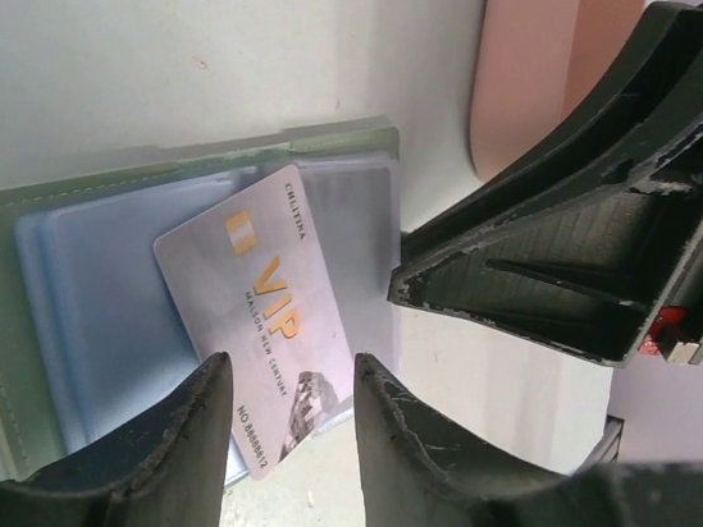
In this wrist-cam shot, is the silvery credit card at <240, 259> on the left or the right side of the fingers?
left
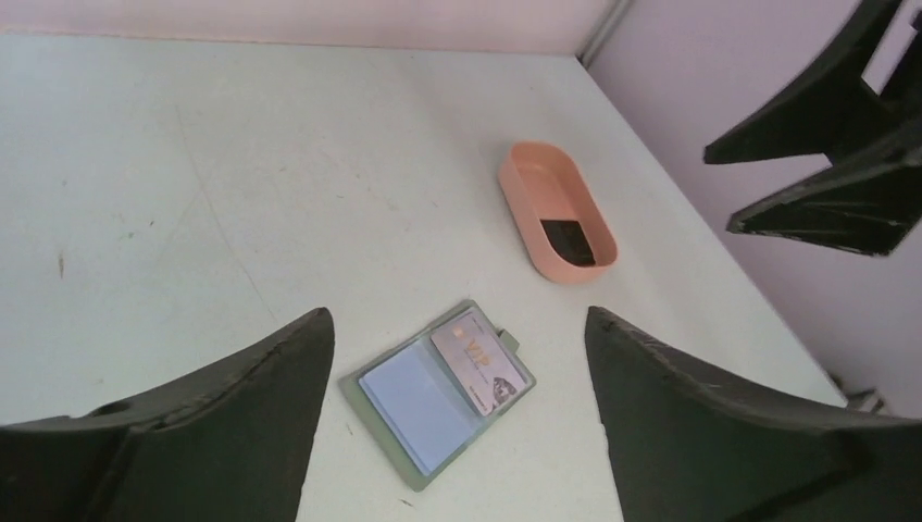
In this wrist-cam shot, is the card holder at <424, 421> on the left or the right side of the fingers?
left
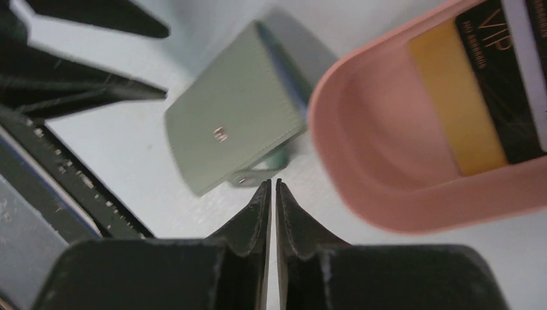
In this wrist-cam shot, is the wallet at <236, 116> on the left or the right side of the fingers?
left
